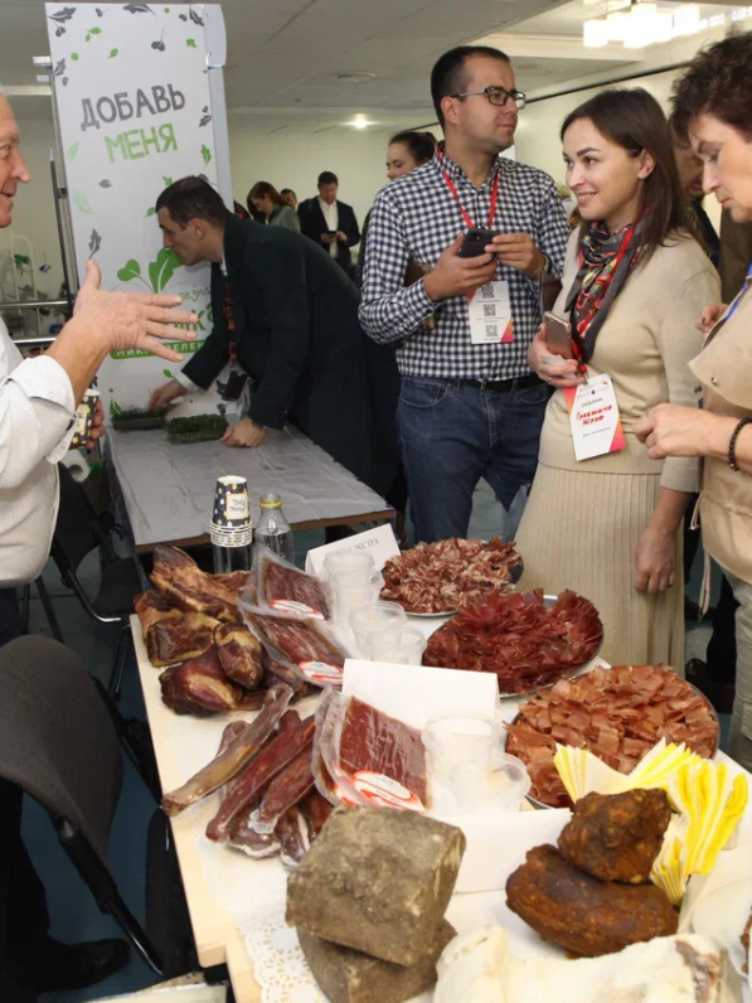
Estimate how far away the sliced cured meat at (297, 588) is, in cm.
179.0
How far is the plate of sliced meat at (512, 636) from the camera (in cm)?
163.5
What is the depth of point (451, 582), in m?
1.931
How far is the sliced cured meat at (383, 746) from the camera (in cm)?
129.5
